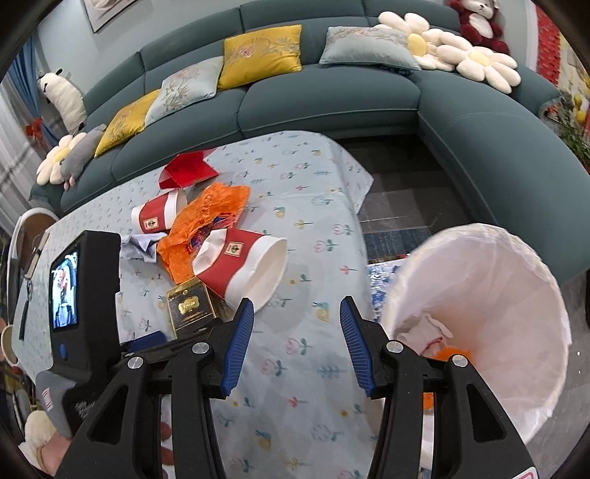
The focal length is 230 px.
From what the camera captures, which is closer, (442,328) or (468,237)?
(468,237)

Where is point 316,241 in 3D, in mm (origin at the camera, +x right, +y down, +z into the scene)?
(21, -7, 249)

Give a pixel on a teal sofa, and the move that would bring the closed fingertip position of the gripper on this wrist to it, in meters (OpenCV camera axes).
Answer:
(332, 99), offset (0.123, -0.555, 0.541)

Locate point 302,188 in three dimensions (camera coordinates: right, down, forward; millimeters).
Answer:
(9, -79, 299)

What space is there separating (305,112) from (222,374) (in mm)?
817

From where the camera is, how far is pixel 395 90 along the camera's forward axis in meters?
0.632

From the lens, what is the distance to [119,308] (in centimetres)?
24.9

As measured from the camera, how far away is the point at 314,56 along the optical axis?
0.858m

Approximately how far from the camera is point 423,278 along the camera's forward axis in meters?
0.209

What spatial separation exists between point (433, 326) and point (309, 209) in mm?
289

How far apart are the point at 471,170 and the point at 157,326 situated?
28.06 inches

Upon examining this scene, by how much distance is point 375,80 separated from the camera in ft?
2.111

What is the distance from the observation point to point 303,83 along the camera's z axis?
69.3 cm

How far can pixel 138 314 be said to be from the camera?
238mm

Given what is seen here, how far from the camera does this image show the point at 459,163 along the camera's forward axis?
478 mm

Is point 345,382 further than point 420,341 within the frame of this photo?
No

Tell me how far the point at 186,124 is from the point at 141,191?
500mm

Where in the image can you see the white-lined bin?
[516, 294]

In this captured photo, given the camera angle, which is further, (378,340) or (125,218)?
(125,218)
